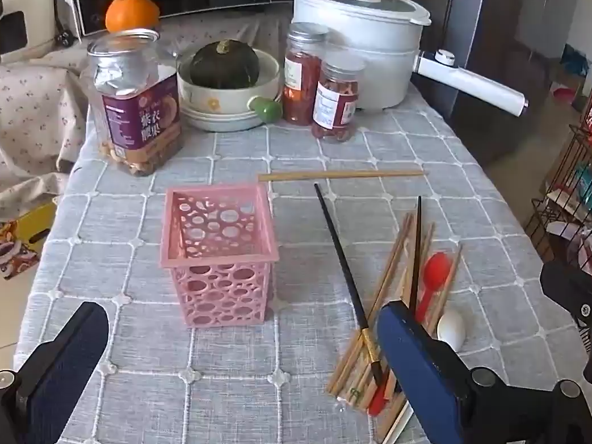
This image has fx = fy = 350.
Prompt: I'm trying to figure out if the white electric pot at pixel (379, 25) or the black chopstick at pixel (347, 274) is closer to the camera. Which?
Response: the black chopstick

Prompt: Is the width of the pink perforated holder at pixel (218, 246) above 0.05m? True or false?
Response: true

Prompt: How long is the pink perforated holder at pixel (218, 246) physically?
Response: 0.118m

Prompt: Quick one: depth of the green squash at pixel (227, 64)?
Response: 0.451m

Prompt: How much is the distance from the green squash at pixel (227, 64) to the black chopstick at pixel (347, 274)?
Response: 0.315m

